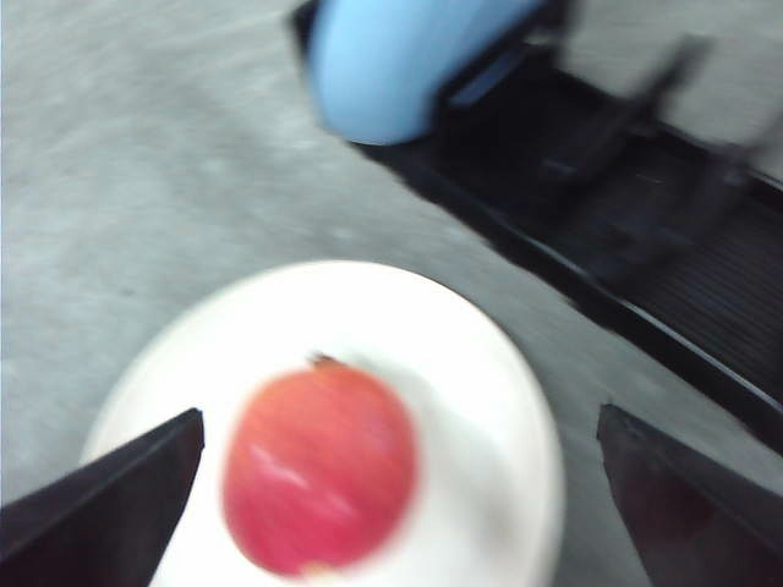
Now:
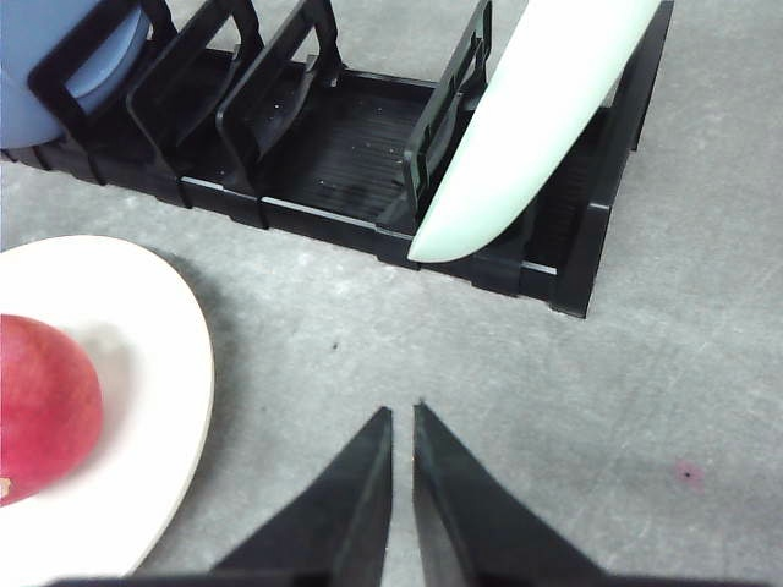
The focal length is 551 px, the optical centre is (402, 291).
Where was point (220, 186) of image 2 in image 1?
[580, 270]
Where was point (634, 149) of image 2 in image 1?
out of view
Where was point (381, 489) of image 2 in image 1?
on the gripper
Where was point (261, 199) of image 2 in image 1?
[623, 304]
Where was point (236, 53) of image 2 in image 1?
[622, 104]
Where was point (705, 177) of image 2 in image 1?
out of view
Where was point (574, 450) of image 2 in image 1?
out of view
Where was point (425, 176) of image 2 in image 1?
out of view
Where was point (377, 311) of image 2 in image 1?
hidden
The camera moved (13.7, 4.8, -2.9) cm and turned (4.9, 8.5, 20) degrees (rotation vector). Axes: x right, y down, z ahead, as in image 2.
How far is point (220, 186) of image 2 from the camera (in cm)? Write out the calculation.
Same point in image 1: (580, 270)
Lens distortion: small
Without the rotation = (580, 270) rotated by (-4.9, -8.5, -20) degrees = (485, 273)
Shift in x = 485 - 220 = 265 px
Pixels from centre = 485 - 402 = 83 px
Depth = (focal length * move right - pixels from centre * move ahead) / shift = (551 * 13.7 - 83 * (-2.9)) / 265 = (7548.7 - (-240.7)) / 265 = 7789.4 / 265 = 29.4 cm
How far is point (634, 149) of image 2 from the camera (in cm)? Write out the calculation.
Same point in image 1: out of view, so can't triangulate
Depth by eye ≈ 29.6 cm
